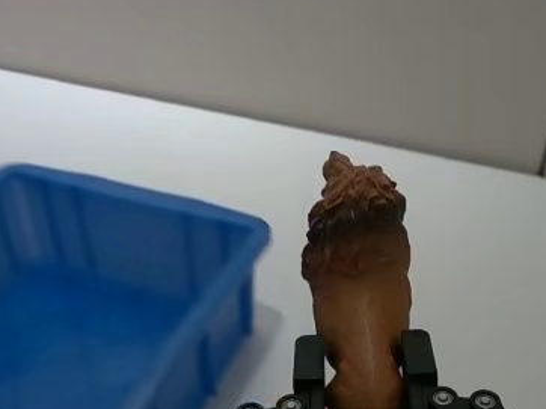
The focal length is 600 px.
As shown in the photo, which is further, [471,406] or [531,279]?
[531,279]

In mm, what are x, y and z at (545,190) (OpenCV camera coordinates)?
(237, -12, 492)

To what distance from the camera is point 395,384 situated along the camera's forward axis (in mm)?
159

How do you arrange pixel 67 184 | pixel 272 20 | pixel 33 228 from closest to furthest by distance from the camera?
pixel 67 184
pixel 33 228
pixel 272 20

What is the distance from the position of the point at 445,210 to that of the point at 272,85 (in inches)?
8.69

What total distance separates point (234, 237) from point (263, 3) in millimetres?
287

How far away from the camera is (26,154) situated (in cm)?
54.7

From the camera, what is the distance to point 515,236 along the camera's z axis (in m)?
0.44

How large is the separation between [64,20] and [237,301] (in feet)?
1.43

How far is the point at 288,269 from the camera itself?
0.42 metres

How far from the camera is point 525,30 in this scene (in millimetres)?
469

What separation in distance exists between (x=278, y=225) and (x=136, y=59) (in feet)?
0.92

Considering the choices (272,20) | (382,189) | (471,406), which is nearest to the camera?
(471,406)

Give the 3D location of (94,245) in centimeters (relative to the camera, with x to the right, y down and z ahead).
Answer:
(-11.1, 2.6, 39.0)

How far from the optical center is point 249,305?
1.144 ft

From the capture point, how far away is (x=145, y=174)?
0.52 metres

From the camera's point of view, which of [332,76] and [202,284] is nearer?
[202,284]

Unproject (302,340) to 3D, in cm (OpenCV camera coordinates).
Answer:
(0.8, 3.8, 16.6)

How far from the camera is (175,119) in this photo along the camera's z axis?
1.972 feet

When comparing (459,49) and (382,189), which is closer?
(382,189)

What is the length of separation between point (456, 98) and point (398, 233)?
39.7cm

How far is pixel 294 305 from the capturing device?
1.267ft
